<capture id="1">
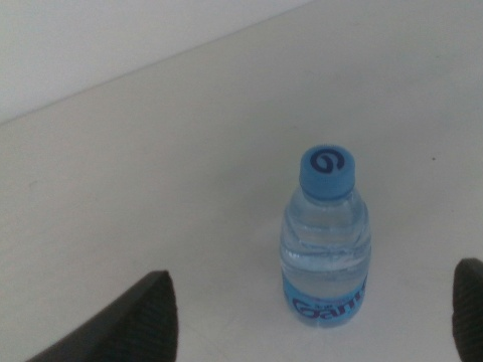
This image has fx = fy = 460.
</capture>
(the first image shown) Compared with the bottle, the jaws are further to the left in the image.
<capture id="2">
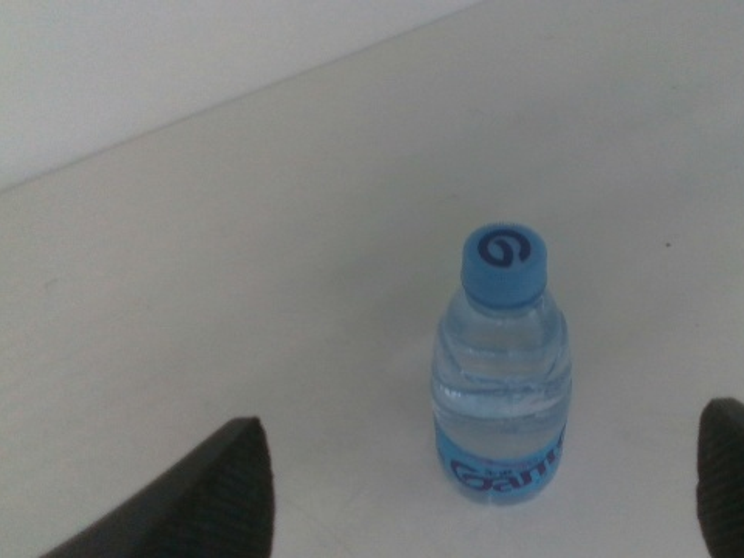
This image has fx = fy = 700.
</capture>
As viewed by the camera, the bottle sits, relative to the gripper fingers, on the right.
